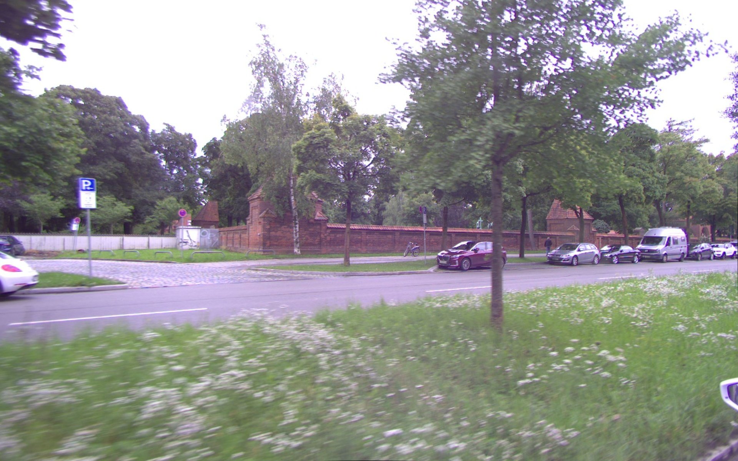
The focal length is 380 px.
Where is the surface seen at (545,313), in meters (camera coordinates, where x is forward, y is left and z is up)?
(5.41, -2.49, -1.10)

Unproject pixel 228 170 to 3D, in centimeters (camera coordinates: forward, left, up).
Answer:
(5451, 2066, 869)

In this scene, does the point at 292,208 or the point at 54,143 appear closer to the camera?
the point at 54,143

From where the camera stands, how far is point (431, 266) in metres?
19.8

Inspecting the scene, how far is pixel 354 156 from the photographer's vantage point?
16.3 metres

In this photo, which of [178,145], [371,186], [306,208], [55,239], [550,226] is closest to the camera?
[371,186]

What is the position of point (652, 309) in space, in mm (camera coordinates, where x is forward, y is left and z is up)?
(5800, -4301, -1129)

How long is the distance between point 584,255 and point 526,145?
2476 cm

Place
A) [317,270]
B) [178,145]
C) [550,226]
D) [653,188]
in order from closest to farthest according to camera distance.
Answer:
[317,270] < [653,188] < [550,226] < [178,145]

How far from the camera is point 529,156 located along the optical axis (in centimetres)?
546

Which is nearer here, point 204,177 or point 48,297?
point 48,297

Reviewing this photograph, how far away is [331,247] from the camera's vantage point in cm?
2790

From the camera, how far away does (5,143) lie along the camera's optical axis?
451 inches

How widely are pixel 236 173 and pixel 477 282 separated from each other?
49646mm

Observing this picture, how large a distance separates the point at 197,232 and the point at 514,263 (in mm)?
30301

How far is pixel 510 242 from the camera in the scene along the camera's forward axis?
38524mm

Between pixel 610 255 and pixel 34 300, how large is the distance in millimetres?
32069

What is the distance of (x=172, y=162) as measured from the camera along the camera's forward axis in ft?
180

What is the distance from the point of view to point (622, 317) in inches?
205

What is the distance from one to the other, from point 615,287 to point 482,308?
157 inches

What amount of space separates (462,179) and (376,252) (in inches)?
934

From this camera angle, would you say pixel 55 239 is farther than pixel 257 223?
Yes

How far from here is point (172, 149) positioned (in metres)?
55.4
